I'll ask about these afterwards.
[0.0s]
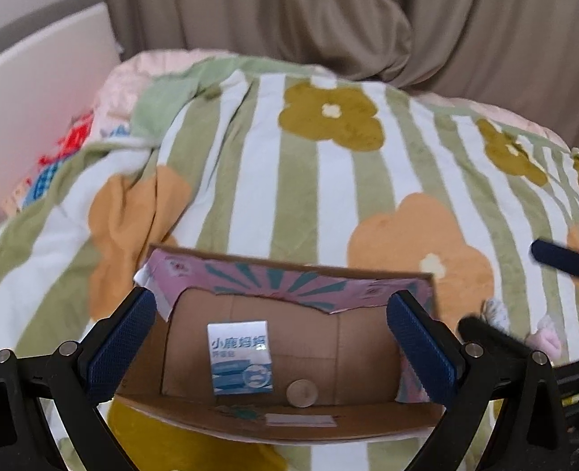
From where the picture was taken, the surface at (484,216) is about 45.2 centimetres away.
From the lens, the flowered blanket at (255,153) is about 48.2 centimetres away.
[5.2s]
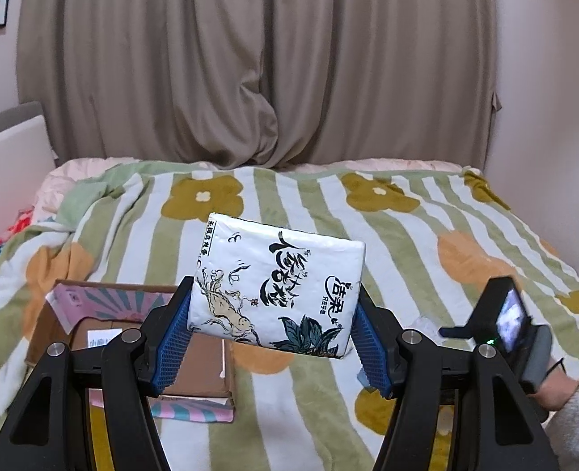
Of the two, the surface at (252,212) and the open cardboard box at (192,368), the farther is the surface at (252,212).
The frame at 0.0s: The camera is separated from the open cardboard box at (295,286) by 30.2 centimetres.
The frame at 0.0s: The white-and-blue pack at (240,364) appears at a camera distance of 27.4 centimetres.
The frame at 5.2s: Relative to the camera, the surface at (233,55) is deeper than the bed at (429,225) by 14.5 centimetres.
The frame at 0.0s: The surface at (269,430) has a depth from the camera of 19.9 centimetres.
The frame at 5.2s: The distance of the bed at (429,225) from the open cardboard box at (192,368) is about 62.3 centimetres.
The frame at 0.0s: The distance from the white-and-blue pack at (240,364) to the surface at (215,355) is 2.9 centimetres.
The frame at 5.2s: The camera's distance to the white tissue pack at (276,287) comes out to 9.7 centimetres.
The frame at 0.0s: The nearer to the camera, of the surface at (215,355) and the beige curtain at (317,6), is the surface at (215,355).
